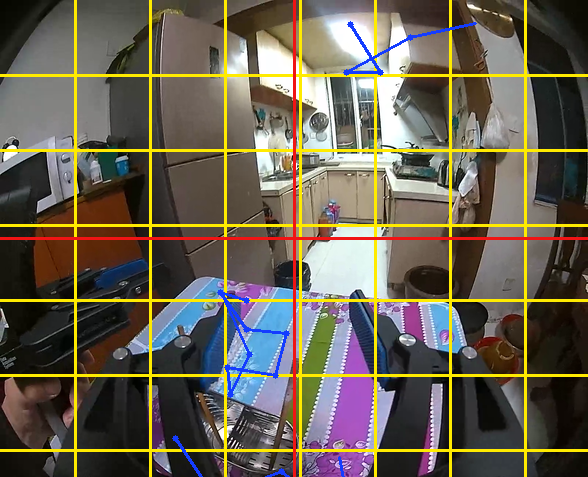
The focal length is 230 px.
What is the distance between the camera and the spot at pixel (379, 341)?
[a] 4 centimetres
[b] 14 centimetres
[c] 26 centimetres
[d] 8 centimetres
d
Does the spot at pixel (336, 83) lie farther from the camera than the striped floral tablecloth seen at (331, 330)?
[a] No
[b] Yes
b
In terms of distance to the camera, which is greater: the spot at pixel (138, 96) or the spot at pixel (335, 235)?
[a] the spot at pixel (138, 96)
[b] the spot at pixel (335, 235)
b
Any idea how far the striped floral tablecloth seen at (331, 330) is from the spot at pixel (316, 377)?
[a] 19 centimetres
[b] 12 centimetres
b
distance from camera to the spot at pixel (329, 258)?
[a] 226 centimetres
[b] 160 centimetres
a
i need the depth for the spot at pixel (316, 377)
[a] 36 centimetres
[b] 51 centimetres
a
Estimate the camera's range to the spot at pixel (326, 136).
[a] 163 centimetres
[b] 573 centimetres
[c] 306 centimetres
c
